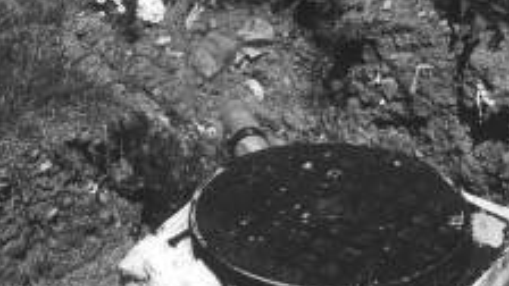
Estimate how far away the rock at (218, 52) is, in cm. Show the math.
Endpoints: (191, 67), (237, 40)
Physical span ≈ 21.1 cm
Span in pixels = √((237 − 191)² + (67 − 40)²) = 53 px
Focal length ≈ 1310 px
Distance = focal length × physical span / span in pixels = 1310 × 21.1 / 53 = 521.5 cm
